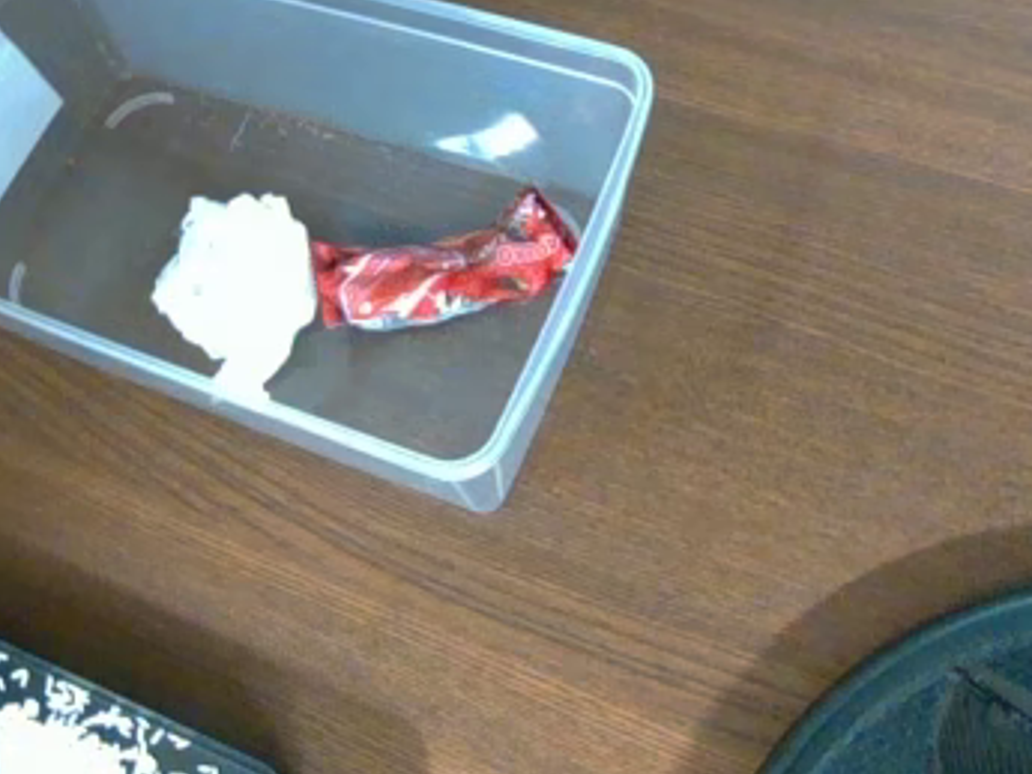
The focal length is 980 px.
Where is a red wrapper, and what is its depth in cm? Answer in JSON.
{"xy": [411, 285], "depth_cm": 43.2}
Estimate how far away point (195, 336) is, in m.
0.448
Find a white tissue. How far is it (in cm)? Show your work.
Location: (237, 303)
Edges: (211, 357), (279, 198)
Span in the image = √((279 − 211)² + (357 − 198)²) = 173 px
Real span ≈ 8.0 cm
Depth = focal length × real span / span in the image = 980 × 8.0 / 173 = 45.3 cm
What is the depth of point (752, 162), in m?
0.468
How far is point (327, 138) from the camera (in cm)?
49.9
